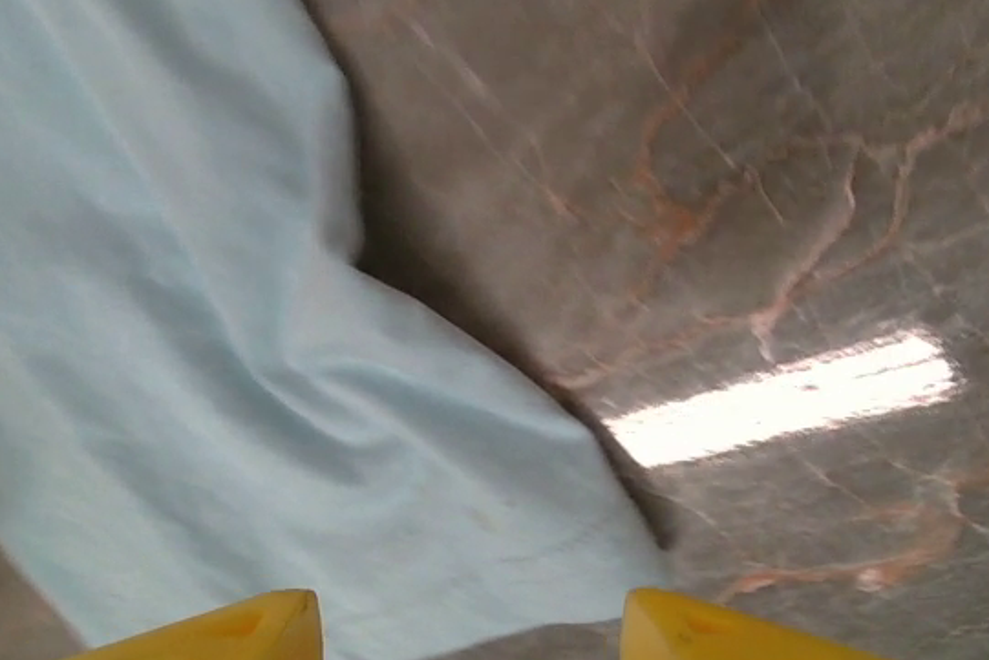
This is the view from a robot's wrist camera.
Q: Does the light blue cloth @ (x=138, y=348) lie on the left-hand or right-hand side of the gripper?
A: left
Q: Forward distance along the approach axis, fingertips to the light blue cloth @ (x=138, y=348) (inches)?
A: 4.7 in
